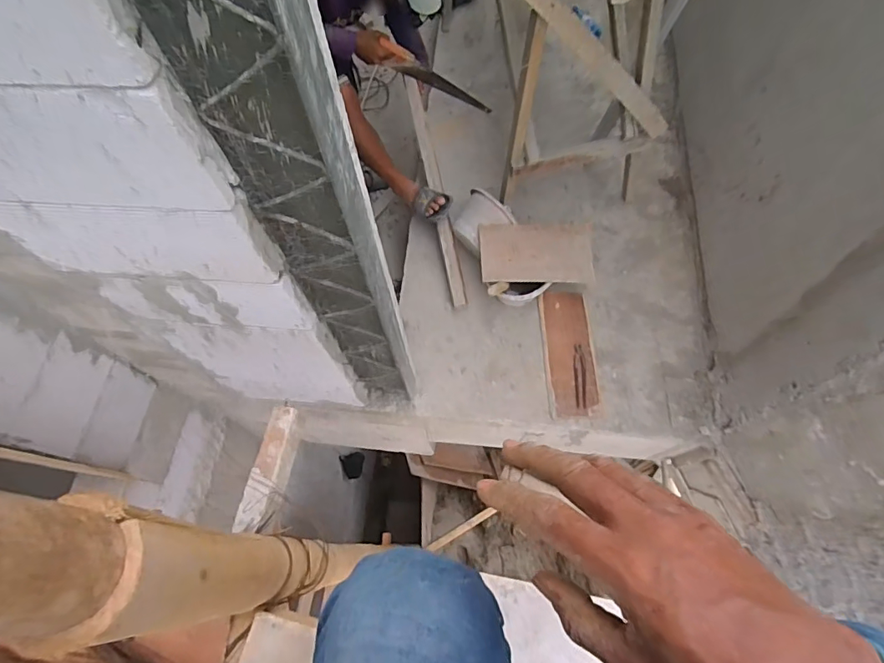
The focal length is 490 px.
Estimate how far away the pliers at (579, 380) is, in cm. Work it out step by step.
Edges: (579, 344), (581, 408)
Actual size across the view ≈ 21.4 cm
Size in pixels = sqrt((581 - 579)^2 + (408 - 344)^2) = 64 px
Distance from the camera = focal length * actual size / size in pixels = 490 * 21.4 / 64 = 163.8 cm
